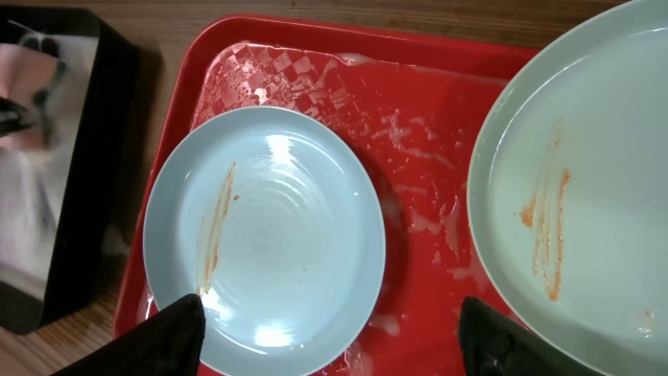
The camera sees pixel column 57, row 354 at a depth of 31.3 centimetres.
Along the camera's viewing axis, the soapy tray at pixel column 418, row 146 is 21.8 centimetres out.
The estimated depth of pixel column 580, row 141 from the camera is 18.3 centimetres.
